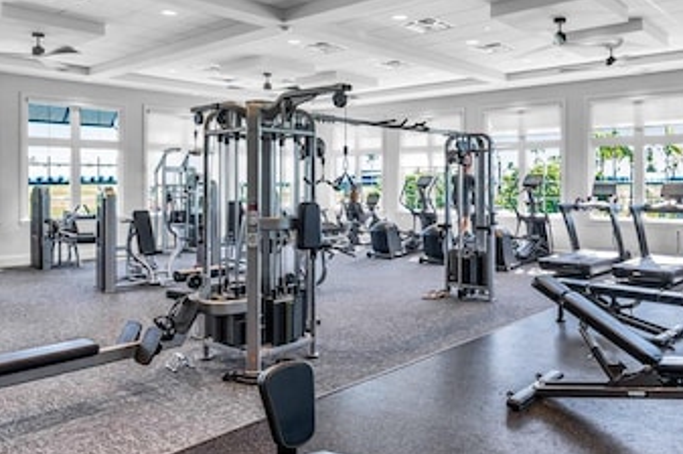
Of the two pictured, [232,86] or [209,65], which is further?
[232,86]

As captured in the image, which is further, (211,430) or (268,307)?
(268,307)

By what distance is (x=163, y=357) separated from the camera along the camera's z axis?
15.9 ft

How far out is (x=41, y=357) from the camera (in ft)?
11.9

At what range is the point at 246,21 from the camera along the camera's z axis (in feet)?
21.7

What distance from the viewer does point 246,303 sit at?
437 centimetres

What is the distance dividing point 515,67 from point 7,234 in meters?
8.51

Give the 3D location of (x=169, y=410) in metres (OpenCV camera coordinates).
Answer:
(-0.99, 1.06, 3.76)

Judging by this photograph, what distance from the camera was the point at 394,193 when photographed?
13.4m

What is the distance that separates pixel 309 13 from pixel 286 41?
1477 millimetres

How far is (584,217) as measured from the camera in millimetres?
10239

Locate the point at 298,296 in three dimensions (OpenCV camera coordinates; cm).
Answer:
(-30, 51, 466)

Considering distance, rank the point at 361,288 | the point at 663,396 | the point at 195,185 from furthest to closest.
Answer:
the point at 195,185, the point at 361,288, the point at 663,396

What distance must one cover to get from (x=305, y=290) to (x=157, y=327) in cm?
106

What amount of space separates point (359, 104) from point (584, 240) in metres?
5.96

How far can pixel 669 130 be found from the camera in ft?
30.4

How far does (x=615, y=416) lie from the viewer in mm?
3471

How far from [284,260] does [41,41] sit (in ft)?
18.1

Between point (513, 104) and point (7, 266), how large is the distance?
8852 millimetres

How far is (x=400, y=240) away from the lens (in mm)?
10669

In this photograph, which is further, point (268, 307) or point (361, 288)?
point (361, 288)

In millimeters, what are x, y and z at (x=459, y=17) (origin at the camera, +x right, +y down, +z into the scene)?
(1365, -2426, 6859)

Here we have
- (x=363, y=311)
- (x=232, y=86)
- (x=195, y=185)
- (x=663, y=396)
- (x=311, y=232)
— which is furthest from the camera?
(x=232, y=86)
